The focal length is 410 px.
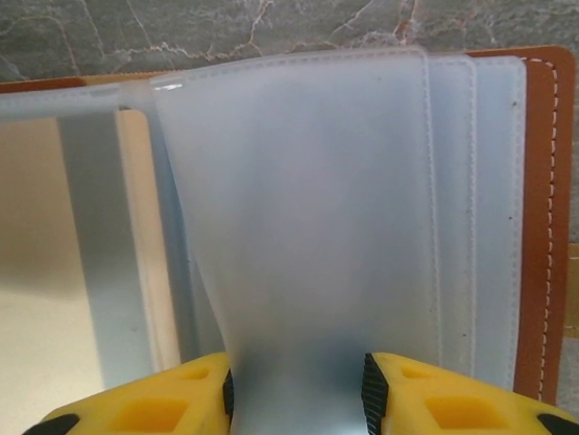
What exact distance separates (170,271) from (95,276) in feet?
0.055

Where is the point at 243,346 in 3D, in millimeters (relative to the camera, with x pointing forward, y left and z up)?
(90, 10, -28)

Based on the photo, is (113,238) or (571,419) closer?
(571,419)

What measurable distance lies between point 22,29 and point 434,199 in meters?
0.099

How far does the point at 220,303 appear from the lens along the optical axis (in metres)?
0.089

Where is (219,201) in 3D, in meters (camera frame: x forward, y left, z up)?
(0.084, 0.014, 0.003)

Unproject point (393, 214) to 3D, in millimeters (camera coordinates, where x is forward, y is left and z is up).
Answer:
(83, -21, 1)

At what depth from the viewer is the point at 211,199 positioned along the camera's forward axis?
0.084m

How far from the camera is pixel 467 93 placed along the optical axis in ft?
0.255

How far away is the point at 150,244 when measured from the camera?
0.089 meters

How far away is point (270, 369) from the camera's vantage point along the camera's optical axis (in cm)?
9.0

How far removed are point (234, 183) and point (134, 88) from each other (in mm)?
28

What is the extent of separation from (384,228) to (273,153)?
0.027 m

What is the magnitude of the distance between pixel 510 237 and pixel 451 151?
0.074 ft

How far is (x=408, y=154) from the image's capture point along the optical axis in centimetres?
8.0

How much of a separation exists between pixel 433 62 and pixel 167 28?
0.057 meters

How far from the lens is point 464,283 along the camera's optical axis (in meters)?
0.086

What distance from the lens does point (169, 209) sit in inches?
3.44

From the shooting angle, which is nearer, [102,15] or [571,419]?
[571,419]

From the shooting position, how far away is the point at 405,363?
0.265ft
